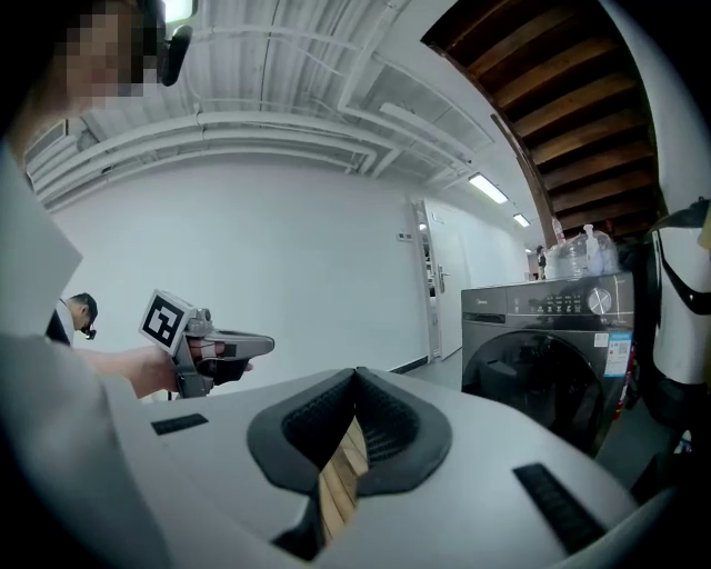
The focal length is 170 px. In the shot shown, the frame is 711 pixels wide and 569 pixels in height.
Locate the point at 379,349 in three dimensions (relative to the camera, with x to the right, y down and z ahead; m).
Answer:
(0.224, 0.624, 1.567)

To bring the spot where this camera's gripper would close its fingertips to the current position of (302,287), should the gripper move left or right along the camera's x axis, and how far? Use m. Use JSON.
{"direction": "left", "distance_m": 0.434}

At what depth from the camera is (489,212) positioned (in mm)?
2920

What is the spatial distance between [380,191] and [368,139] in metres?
0.622

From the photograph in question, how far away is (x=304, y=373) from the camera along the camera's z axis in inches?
50.06

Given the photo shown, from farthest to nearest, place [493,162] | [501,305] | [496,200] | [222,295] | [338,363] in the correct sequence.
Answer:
[496,200] > [493,162] > [338,363] > [222,295] > [501,305]

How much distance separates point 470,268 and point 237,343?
113.58 inches

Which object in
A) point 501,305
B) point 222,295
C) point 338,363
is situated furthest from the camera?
point 338,363

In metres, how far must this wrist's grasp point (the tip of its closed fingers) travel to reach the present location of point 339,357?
1.428

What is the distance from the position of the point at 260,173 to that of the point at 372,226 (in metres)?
1.205

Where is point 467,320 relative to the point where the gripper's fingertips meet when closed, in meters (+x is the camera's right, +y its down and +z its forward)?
(0.450, 0.087, 0.487)

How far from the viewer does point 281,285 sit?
4.176 feet

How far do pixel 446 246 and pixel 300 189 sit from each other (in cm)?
181.9

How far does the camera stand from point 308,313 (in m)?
1.339

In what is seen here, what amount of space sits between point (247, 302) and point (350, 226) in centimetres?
113.2

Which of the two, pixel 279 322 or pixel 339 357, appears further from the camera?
pixel 339 357

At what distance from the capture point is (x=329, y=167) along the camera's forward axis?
60.51 inches

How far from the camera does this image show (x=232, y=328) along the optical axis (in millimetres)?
1090

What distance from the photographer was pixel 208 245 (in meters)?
1.056

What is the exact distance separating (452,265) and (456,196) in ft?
4.501

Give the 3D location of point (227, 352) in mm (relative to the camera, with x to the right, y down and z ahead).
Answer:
(-179, 93, 189)

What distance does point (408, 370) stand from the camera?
1.666m

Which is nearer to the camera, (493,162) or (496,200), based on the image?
(493,162)

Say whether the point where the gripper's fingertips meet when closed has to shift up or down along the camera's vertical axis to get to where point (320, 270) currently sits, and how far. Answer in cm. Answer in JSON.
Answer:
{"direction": "up", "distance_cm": 18.1}

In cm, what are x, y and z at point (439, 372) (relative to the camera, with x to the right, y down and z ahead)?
(85.7, 90.3, 151.7)

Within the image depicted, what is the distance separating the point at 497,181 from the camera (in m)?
2.048
